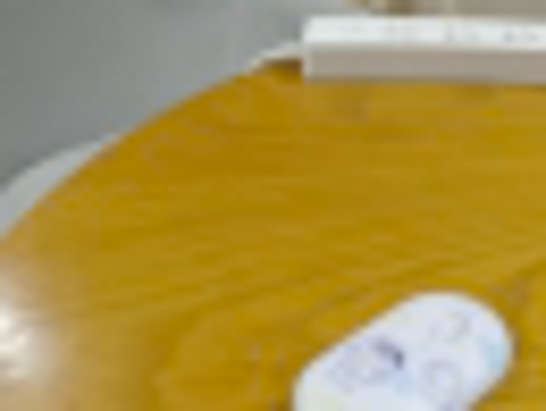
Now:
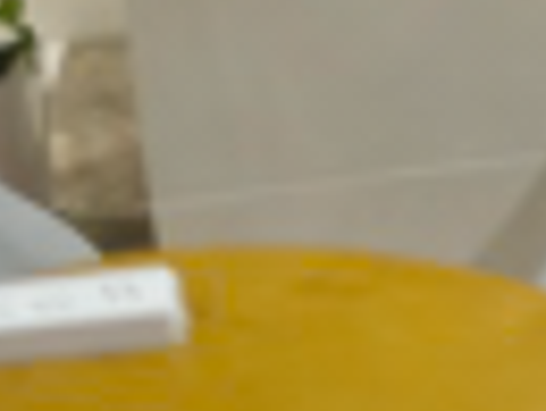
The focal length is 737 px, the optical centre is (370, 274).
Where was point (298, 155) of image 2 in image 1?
out of view
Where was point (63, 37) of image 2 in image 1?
out of view
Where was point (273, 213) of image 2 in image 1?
out of view
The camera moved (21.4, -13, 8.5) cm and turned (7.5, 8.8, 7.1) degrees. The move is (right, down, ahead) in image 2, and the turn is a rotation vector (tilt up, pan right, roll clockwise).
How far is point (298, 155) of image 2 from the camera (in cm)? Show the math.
Match in image 1: out of view, so can't triangulate
Estimated depth ≈ 96.3 cm
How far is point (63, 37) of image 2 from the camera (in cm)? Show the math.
Match in image 1: out of view, so can't triangulate
Estimated depth ≈ 317.0 cm
